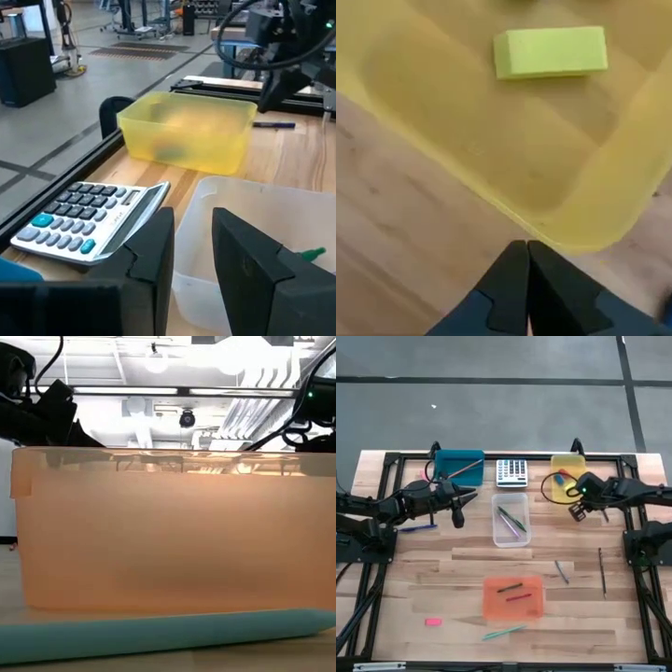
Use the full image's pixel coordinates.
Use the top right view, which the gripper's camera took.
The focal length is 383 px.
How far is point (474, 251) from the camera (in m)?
0.170
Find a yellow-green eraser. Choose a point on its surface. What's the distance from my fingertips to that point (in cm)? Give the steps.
Where the fingertips would meet: at (531, 254), depth ≈ 10.9 cm
Yellow-green eraser: at (548, 50), depth ≈ 17.3 cm
Forward = object depth - fingertip depth = 17.3 - 10.9 = 6.4 cm
Right of the fingertips ≈ 1.4 cm
Down from the fingertips ≈ -8.2 cm
Total distance = √(forward² + right² + down²) = √(6.4² + 1.4² + (-8.2)²) = 10.5 cm
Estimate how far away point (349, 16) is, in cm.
17.4
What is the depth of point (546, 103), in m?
0.178
